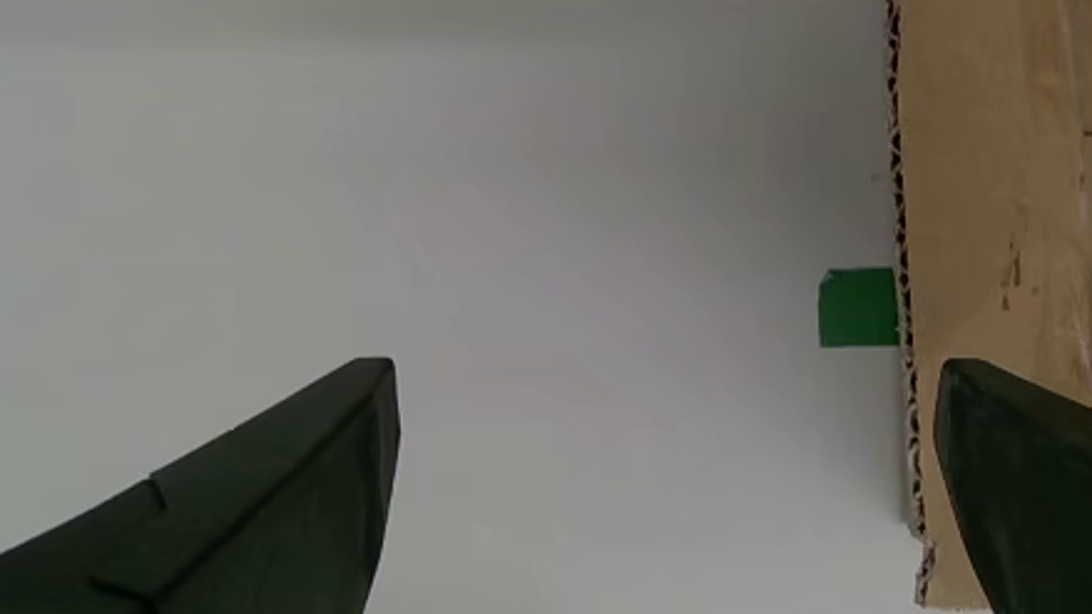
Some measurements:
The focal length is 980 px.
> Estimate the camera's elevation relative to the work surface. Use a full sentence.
The lens's height over the work surface is 12.6 in.
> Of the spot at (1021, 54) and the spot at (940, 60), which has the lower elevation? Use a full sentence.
Of the spot at (1021, 54) and the spot at (940, 60), the spot at (1021, 54) is lower.
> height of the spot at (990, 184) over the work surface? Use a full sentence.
Relative to the work surface, the height of the spot at (990, 184) is 5.7 in.
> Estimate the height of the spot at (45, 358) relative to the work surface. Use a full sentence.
Measured up from the work surface, the spot at (45, 358) is at 0.0 in.
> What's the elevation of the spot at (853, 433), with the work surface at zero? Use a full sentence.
The spot at (853, 433) is 0.0 in above the work surface.
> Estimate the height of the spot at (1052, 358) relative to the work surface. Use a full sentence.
Relative to the work surface, the height of the spot at (1052, 358) is 5.1 in.
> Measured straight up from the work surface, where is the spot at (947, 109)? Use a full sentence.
Relative to the work surface, the height of the spot at (947, 109) is 6.1 in.
